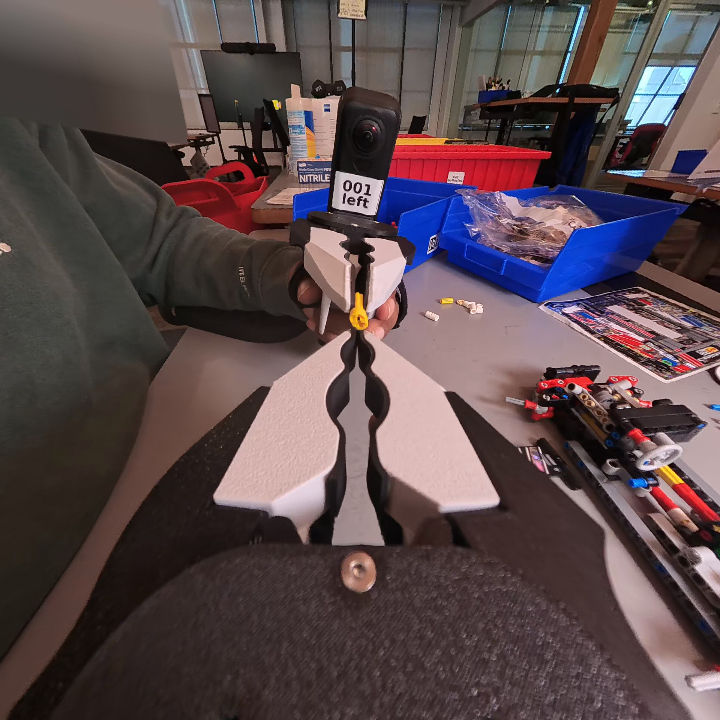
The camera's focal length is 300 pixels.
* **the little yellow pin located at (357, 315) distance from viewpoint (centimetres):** 13.9
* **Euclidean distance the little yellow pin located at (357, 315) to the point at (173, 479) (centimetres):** 9.4
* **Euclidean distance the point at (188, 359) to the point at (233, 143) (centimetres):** 549.5
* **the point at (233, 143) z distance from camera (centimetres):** 445.6
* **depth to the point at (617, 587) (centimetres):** 16.5
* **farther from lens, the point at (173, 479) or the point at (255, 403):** point at (255, 403)
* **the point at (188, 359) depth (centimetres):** 32.0
